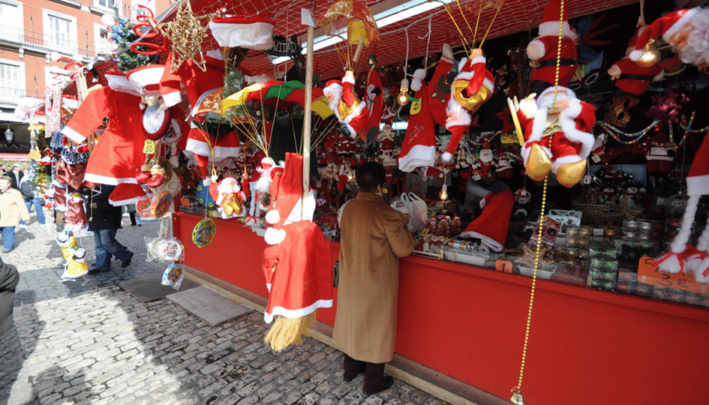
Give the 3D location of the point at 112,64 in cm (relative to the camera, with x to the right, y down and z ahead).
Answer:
(-318, -181, 415)

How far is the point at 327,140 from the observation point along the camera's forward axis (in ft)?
18.1

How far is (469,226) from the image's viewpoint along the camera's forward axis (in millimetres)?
3645

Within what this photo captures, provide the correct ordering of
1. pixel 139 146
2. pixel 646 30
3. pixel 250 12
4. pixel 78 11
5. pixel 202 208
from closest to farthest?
pixel 646 30
pixel 250 12
pixel 139 146
pixel 202 208
pixel 78 11

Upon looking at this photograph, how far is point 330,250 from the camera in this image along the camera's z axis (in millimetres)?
2523

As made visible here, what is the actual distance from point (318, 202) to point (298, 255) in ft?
8.49

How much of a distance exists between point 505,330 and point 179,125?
4143 millimetres

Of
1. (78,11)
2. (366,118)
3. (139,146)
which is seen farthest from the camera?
(78,11)

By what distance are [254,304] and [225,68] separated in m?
3.03

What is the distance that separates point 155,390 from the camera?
110 inches

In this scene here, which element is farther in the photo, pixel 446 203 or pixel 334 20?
pixel 446 203

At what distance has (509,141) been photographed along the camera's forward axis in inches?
136

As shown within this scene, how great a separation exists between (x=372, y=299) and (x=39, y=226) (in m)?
13.6

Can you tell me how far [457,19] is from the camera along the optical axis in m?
2.68

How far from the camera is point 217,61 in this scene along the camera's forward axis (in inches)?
123

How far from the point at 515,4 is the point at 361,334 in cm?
285

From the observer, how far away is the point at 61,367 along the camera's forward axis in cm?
309

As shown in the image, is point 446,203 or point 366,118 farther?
point 446,203

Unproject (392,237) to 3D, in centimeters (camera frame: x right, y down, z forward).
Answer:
(30, 27, 250)

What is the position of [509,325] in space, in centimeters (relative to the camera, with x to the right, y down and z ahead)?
(119, 95, 243)

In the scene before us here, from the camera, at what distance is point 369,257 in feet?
8.34

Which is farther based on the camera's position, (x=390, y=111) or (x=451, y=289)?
(x=390, y=111)

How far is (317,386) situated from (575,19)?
12.9 feet
